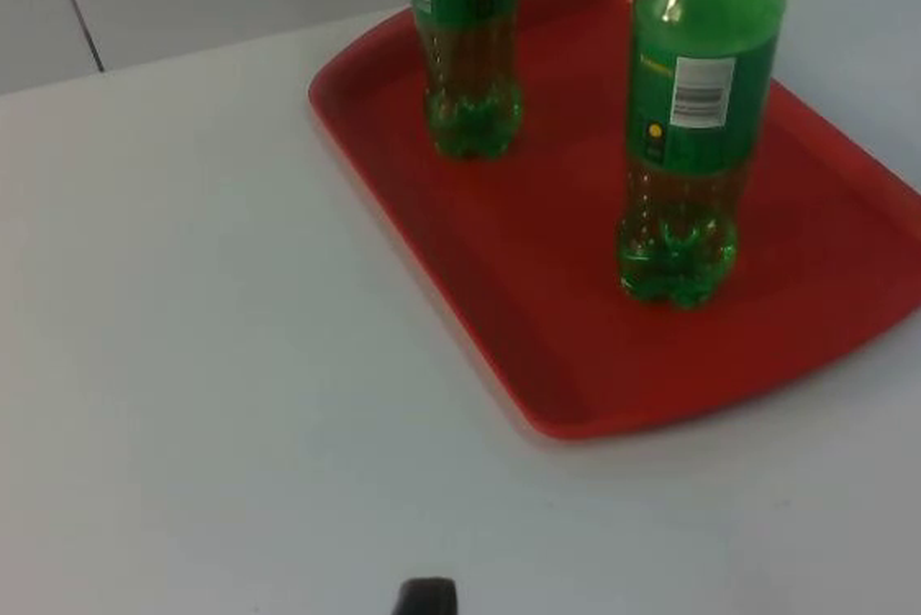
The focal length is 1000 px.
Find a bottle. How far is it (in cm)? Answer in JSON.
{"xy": [708, 15], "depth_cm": 40.5}
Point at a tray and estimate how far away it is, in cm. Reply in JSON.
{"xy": [843, 253], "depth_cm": 54.8}
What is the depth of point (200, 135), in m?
0.673
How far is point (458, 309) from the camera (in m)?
0.531
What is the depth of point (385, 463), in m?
0.489
